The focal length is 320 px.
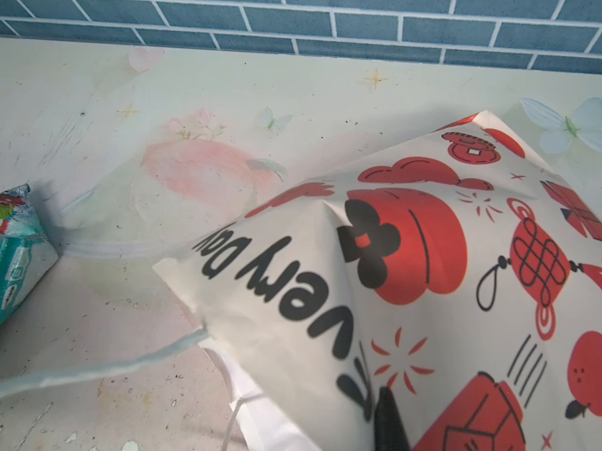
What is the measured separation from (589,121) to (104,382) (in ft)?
1.909

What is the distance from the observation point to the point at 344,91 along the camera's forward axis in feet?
1.377

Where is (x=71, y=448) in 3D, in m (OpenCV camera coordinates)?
(-0.186, 0.174, 0.317)

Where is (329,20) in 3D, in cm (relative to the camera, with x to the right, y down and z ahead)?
(4.2, -26.0, 43.0)

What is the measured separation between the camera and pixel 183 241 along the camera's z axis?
0.376m

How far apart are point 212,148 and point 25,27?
0.403m

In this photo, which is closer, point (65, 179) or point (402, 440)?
point (402, 440)

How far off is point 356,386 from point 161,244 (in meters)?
0.345

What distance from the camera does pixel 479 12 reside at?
14.21 inches

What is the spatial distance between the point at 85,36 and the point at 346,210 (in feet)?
2.078

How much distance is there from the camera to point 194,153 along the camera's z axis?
423 mm

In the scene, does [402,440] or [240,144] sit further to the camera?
[240,144]

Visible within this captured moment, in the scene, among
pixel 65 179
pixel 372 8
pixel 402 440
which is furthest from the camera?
pixel 65 179

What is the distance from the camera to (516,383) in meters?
0.109

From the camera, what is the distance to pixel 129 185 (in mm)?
422

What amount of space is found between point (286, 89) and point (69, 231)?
0.290 meters

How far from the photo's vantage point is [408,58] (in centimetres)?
44.0

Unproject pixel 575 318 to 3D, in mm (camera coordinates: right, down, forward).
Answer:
(128, 41, 126)

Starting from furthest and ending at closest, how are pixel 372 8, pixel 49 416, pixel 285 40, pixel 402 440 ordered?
pixel 285 40
pixel 372 8
pixel 49 416
pixel 402 440

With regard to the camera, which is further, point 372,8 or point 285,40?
point 285,40

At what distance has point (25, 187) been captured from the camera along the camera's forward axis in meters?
0.412

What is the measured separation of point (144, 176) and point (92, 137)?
100 millimetres

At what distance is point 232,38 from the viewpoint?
50.3 centimetres
